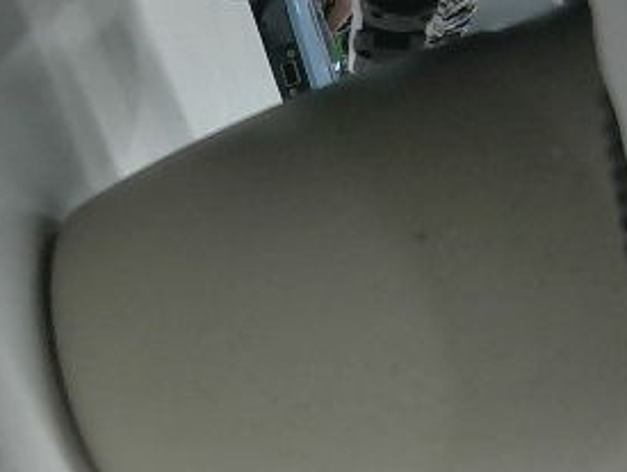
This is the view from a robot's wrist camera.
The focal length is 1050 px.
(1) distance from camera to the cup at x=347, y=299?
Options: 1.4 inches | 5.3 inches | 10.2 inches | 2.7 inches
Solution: 5.3 inches
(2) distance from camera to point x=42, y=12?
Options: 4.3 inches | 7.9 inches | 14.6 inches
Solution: 7.9 inches
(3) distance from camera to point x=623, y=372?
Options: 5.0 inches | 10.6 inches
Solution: 5.0 inches
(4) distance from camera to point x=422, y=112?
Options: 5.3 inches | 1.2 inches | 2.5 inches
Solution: 5.3 inches
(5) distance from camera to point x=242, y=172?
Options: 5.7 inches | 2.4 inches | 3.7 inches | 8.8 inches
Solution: 5.7 inches
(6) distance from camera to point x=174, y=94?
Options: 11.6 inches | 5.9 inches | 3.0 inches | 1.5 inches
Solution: 11.6 inches
